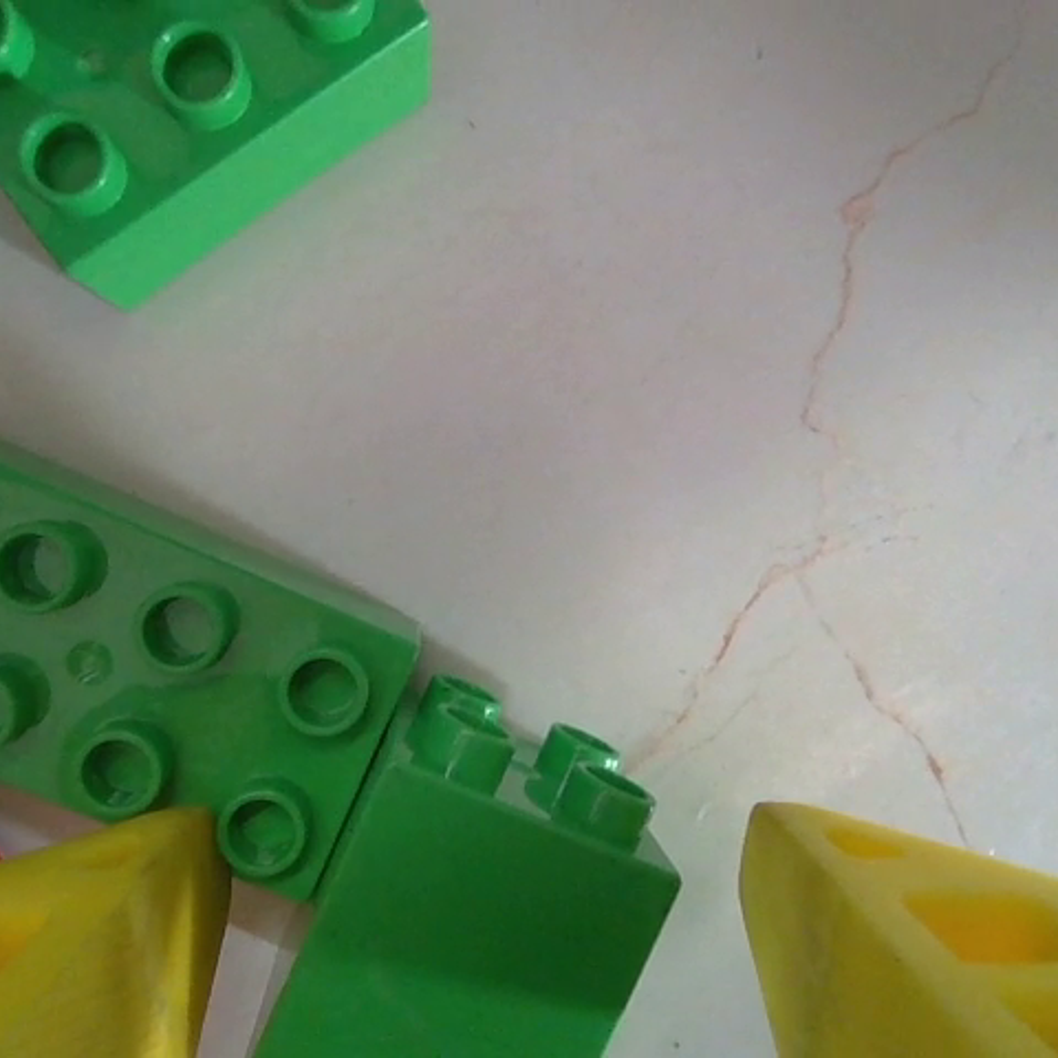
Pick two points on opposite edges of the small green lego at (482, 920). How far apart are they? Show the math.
Physical span ≈ 3.2 cm
Endpoints: (335, 858), (633, 985)
Span in pixels = sqrt((633 - 335)^2 + (985 - 858)^2) = 324 px
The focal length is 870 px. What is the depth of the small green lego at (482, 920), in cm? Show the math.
Distance = focal length * physical span / span in pixels = 870 * 3.2 / 324 = 8.6 cm
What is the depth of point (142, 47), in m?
0.09
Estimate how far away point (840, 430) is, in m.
0.12
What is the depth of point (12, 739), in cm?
8.9
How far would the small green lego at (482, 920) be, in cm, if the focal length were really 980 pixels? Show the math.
Distance = focal length * physical span / span in pixels = 980 * 3.2 / 324 = 9.7 cm
